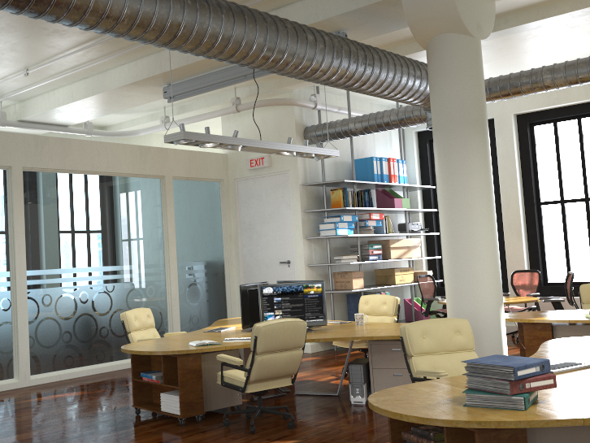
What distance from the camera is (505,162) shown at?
14.0 m

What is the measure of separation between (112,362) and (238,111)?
4545 millimetres

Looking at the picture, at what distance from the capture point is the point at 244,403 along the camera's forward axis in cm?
801

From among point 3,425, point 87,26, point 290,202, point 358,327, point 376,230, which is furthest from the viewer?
point 376,230

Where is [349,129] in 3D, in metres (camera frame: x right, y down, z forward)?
(0.84, -1.47, 11.90)

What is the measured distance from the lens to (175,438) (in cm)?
648

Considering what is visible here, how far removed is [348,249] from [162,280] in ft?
11.4

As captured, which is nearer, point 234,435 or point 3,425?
point 234,435

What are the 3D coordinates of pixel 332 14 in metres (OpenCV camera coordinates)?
(0.39, -2.23, 7.93)

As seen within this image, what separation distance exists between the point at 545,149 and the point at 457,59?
43.5 feet

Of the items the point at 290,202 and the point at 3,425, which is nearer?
the point at 3,425

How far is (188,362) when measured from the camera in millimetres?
7034

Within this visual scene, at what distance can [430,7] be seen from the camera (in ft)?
24.2

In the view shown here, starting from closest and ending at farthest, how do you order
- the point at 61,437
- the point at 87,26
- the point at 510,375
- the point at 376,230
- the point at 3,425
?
1. the point at 510,375
2. the point at 87,26
3. the point at 61,437
4. the point at 3,425
5. the point at 376,230

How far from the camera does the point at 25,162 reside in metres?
9.62

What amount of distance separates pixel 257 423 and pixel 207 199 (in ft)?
20.4

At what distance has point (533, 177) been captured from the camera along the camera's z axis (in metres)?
14.0

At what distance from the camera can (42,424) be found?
23.2 ft

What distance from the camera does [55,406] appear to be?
26.4 ft

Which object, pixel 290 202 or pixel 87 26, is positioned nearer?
pixel 87 26

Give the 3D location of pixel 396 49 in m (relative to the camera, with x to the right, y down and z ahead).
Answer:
(1.39, -2.41, 10.51)

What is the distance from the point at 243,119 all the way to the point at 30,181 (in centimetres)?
440

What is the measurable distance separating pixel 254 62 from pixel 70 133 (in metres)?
8.30
